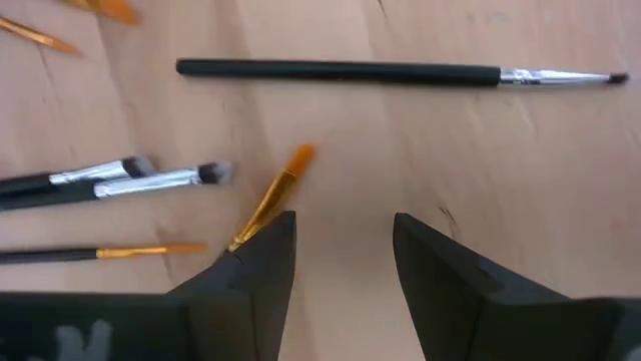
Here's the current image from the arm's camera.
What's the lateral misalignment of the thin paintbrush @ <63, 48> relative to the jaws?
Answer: left by 106 mm
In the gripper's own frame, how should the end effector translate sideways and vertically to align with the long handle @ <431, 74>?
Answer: right by 25 mm, up by 52 mm
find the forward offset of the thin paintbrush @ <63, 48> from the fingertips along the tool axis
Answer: around 35 mm
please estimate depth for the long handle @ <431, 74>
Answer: around 102 mm
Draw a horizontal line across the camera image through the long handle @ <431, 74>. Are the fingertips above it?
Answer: no
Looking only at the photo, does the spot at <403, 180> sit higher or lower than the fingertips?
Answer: higher
